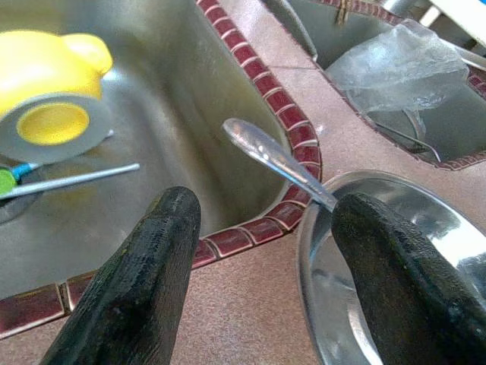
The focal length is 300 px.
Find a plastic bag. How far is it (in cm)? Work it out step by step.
Pixel: (404, 68)
Edge pixels: (375, 37), (422, 108)
Size in the image = √((422 - 375)² + (108 - 37)²) = 85 px
Physical size ≈ 15.8 cm
Distance from the camera = focal length · physical size / size in the image = 300 · 15.8 / 85 = 55.8 cm
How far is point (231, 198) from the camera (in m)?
0.302
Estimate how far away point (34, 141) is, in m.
0.274
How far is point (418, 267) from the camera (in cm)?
6.5
